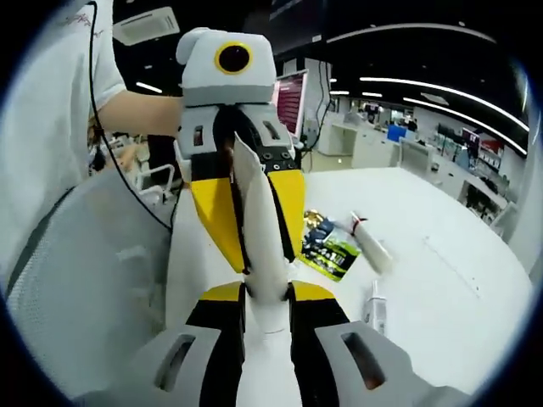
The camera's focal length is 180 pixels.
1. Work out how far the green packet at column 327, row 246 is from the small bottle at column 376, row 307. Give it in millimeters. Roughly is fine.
166 millimetres
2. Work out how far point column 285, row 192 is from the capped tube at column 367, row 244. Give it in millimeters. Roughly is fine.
301 millimetres
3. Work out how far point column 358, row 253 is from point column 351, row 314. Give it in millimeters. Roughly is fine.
135 millimetres
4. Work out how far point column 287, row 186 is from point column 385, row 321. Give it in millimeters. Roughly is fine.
230 millimetres
